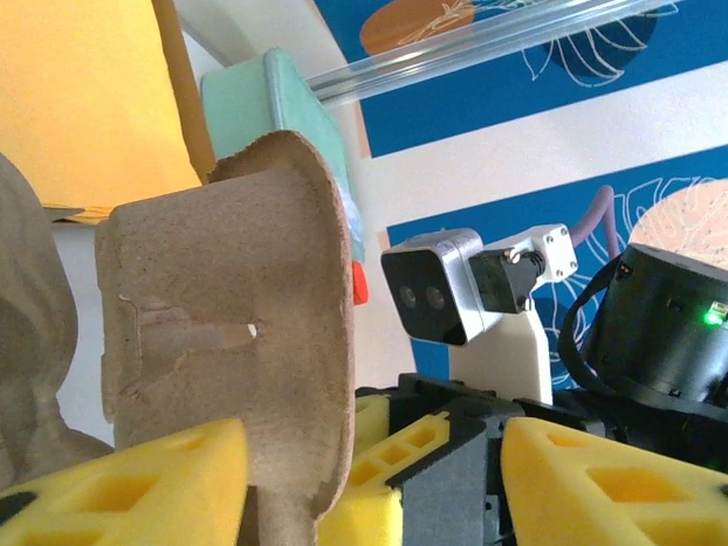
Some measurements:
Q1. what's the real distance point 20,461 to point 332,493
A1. My estimate is 11.3cm.

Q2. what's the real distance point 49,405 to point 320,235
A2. My estimate is 12.5cm.

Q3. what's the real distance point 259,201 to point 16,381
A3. My estimate is 11.4cm.

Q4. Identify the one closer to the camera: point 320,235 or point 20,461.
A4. Point 320,235 is the nearer one.

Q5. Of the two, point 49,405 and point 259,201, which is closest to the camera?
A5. Point 259,201 is nearer.

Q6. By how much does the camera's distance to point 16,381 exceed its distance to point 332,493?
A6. By about 5.3cm.

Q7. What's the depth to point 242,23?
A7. Roughly 55.7cm.

